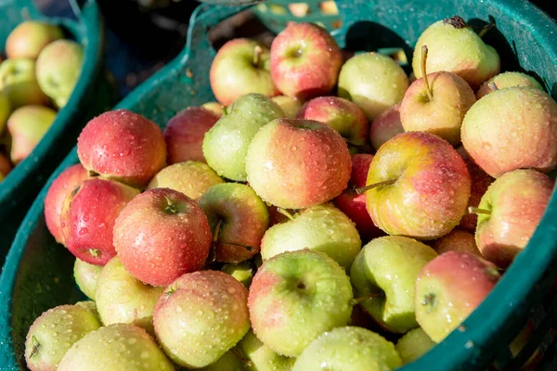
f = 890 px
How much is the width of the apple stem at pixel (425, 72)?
Approximately 0.3 cm.
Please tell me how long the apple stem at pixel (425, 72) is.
Approximately 4.0 cm.
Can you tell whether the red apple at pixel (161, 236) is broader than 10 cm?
No.
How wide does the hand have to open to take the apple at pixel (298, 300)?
Approximately 7.0 cm.
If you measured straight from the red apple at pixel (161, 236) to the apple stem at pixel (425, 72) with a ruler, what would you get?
Approximately 23.2 cm.
